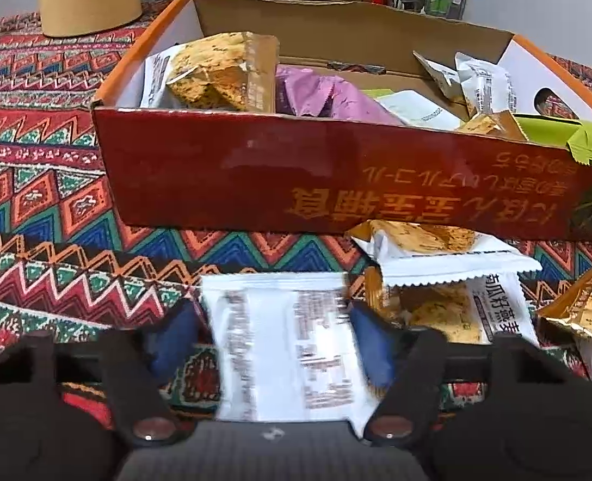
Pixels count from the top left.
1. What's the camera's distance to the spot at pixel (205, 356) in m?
About 0.155 metres from the camera.
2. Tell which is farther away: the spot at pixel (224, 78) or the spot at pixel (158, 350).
The spot at pixel (224, 78), I'd say.
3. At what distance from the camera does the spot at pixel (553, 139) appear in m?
0.205 metres.
